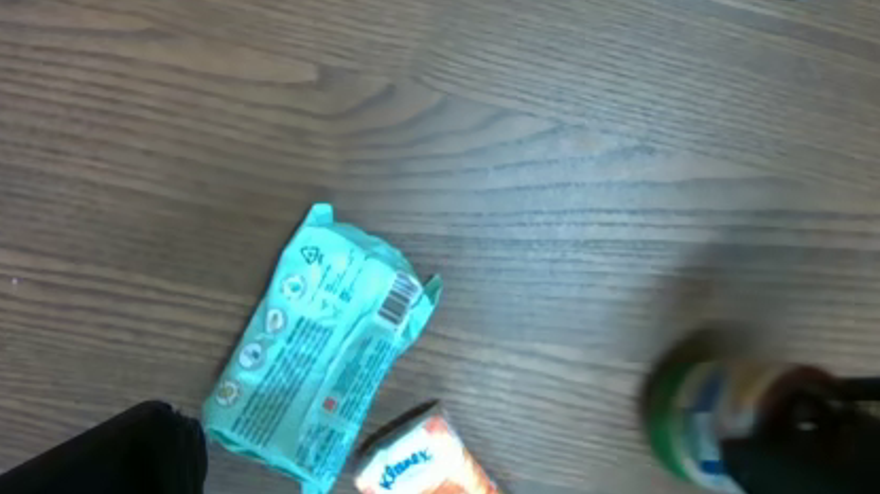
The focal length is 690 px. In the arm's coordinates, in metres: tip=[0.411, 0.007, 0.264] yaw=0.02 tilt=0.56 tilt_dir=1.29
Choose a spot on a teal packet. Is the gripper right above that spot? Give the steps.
Teal packet: at (348, 304)
Where the gripper would land: (422, 308)
Error right in the picture ≈ -0.036 m
Error up in the picture ≈ 0.002 m
Picture right, in the arm's axes = (cos(yaw), sin(yaw)) = (cos(0.02), sin(0.02)) = (1.000, 0.020)
Picture up, in the arm's axes = (-sin(yaw), cos(yaw)) = (-0.020, 1.000)
Move = error right × picture right + error up × picture up = -0.036 × (1.000, 0.020) + 0.002 × (-0.020, 1.000) = (-0.036, 0.001) m
Target = tip + move = (0.411, 0.007) + (-0.036, 0.001) = (0.375, 0.008) m
Distance to move = √((-0.036)² + 0.001²) = 0.036 m
Lined up (within 0.02 m)? 0.036 ≥ 0.02, so no
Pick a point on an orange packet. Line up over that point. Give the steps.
Orange packet: at (427, 488)
Where the gripper would land: (422, 308)
Error right in the picture ≈ 0.003 m
Error up in the picture ≈ -0.085 m
Picture right, in the arm's axes = (cos(yaw), sin(yaw)) = (cos(0.02), sin(0.02)) = (1.000, 0.020)
Picture up, in the arm's axes = (-sin(yaw), cos(yaw)) = (-0.020, 1.000)
Move = error right × picture right + error up × picture up = 0.003 × (1.000, 0.020) + (-0.085) × (-0.020, 1.000) = (0.005, -0.085) m
Target = tip + move = (0.411, 0.007) + (0.005, -0.085) = (0.416, -0.078) m
Distance to move = √(0.005² + (-0.085)²) = 0.085 m
Lined up already (within 0.02 m)? 0.085 ≥ 0.02, so no
